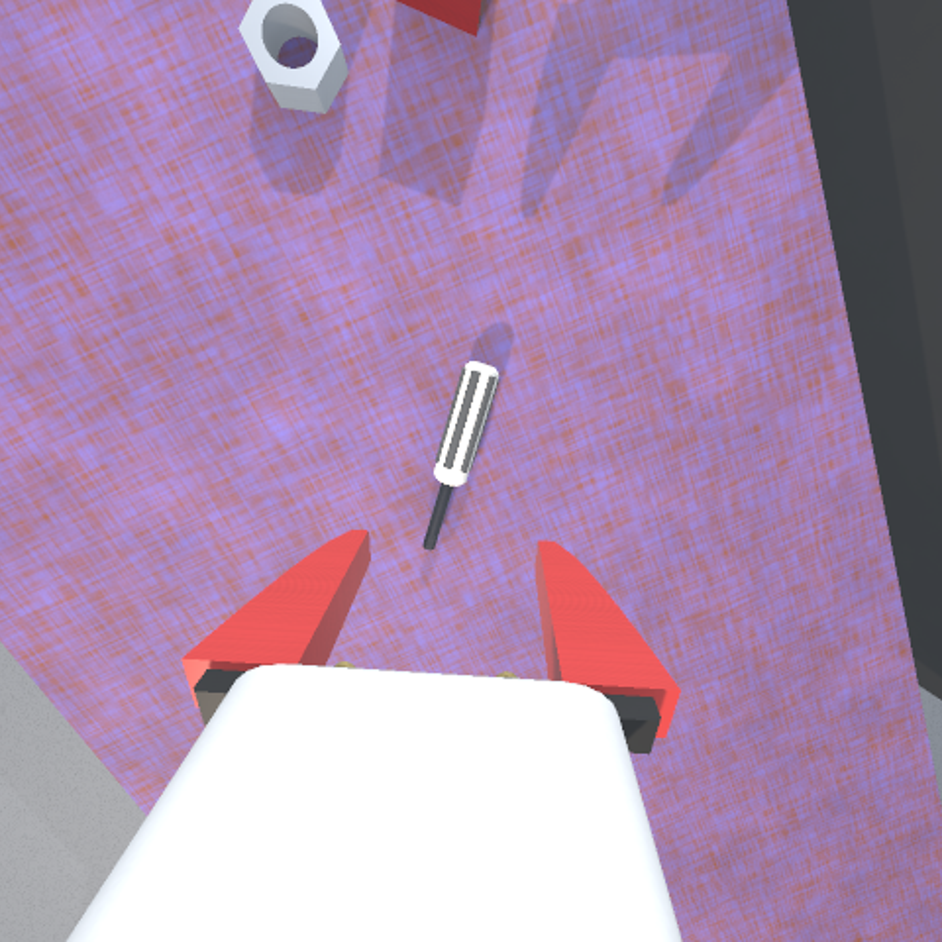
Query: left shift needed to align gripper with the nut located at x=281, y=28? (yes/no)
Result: yes
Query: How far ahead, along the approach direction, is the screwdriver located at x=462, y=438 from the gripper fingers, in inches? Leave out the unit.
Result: 4.0
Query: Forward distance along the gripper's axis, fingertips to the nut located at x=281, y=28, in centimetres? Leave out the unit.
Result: 13.7
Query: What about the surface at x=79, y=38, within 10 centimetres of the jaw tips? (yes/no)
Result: no
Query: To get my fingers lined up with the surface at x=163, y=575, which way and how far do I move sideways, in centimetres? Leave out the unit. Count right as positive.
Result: -18.7
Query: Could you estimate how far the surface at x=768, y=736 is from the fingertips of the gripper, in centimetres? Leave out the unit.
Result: 35.2
